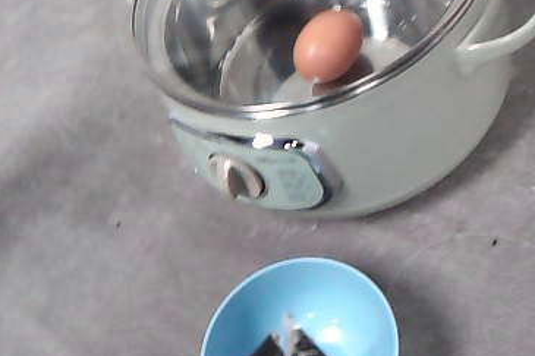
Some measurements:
Give the straight-line distance between the bowl at [315, 312] and the tool tip. Measure in cm.
30.0
Can you see the pot? Reply YES or NO.
YES
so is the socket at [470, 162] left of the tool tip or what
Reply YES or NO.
no socket in this image
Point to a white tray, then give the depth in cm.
not found
